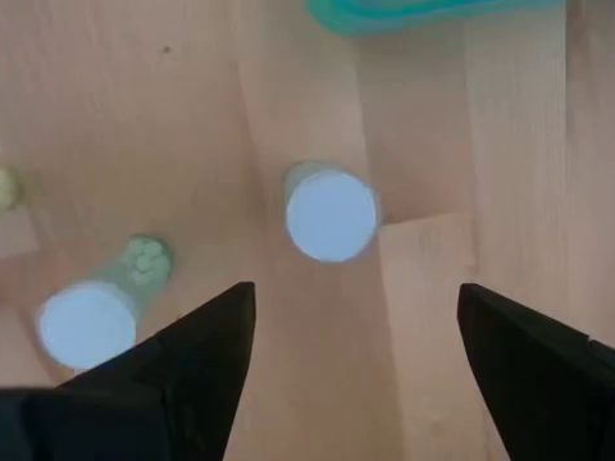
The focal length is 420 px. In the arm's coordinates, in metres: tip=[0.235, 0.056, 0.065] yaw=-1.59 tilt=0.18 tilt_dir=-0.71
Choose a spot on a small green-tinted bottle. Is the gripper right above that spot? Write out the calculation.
Small green-tinted bottle: at (331, 213)
Going straight down, the gripper lands at: (322, 235)
Offset right in the image ≈ -0.006 m (measured in the arm's xy plane; from this camera angle, the point appears right of the landing spot)
Offset up in the image ≈ 0.022 m
Image right, in the arm's axes = (cos(yaw), sin(yaw)) = (cos(-1.59), sin(-1.59)) = (-0.019, -1.000)
Image up, in the arm's axes = (-sin(yaw), cos(yaw)) = (1.000, -0.019)
Move = offset right * image right + offset up * image up = -0.006 * (-0.019, -1.000) + 0.022 * (1.000, -0.019) = (0.022, 0.006) m
New position = tip + move = (0.235, 0.056) + (0.022, 0.006) = (0.257, 0.062) m
Distance to move = sqrt(0.022^2 + 0.006^2) = 0.023 m
Lined up (within 0.02 m)? 0.023 >= 0.02, so no
